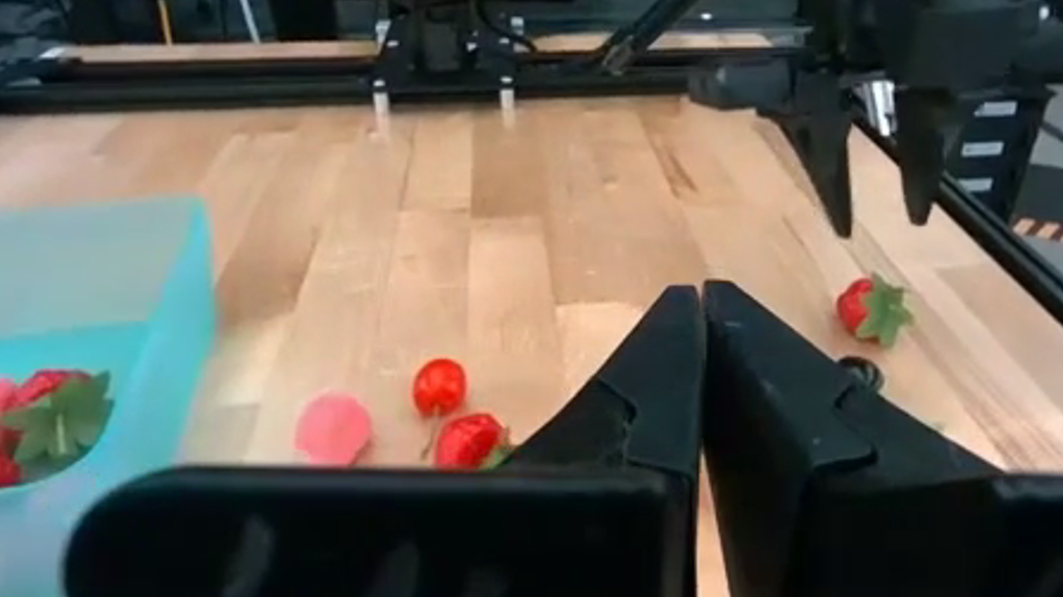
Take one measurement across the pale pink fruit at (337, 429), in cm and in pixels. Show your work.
Actual span ≈ 2.9 cm
Edge pixels: (296, 429), (369, 429)
Span in pixels = 369 − 296 = 73 px
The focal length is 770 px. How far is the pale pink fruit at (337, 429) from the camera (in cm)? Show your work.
Depth = focal length × actual span ÷ span in pixels = 770 × 2.9 ÷ 73 = 30.6 cm
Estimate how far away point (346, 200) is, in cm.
52.2
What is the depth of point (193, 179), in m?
0.54
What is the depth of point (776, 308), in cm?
43.4
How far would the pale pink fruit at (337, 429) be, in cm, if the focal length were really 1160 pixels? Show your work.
Depth = focal length × actual span ÷ span in pixels = 1160 × 2.9 ÷ 73 = 46.1 cm
